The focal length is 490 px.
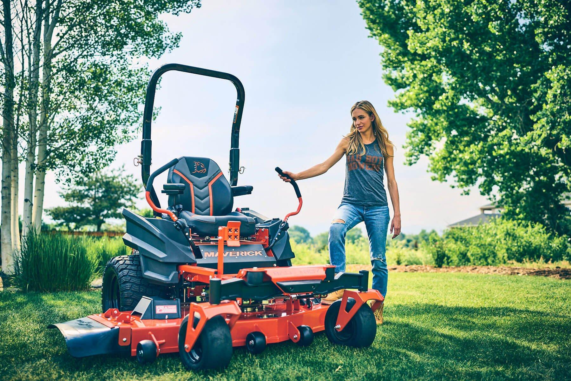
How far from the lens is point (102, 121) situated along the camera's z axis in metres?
11.2

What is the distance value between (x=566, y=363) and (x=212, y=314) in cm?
238

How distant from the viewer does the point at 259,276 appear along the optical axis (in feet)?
9.78

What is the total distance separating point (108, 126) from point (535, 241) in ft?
39.9

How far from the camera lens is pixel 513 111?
13.5 metres

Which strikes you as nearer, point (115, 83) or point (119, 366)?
point (119, 366)

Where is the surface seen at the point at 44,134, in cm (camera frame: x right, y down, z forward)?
(-541, -126, 1097)

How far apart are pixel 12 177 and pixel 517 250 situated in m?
13.4

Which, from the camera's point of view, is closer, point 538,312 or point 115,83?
point 538,312

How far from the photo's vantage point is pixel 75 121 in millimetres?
10984

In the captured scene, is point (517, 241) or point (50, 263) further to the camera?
point (517, 241)

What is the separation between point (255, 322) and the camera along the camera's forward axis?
3344 mm

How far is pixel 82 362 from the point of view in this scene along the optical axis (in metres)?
3.24

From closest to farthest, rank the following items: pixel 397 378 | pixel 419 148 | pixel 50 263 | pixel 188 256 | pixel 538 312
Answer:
pixel 397 378 < pixel 188 256 < pixel 538 312 < pixel 50 263 < pixel 419 148

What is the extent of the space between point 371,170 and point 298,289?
1.49 metres

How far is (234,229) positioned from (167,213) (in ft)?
1.70

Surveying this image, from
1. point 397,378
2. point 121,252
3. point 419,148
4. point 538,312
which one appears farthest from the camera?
point 419,148

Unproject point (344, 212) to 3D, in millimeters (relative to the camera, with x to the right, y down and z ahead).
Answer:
(494, 182, 4086)

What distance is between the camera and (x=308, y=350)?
3.43 metres

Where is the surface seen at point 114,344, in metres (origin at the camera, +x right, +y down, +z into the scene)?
(-1.11, 1.00, 3.17)

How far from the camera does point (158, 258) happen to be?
11.8 feet

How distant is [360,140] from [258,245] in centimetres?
125

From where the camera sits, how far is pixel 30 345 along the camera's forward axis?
3.74m
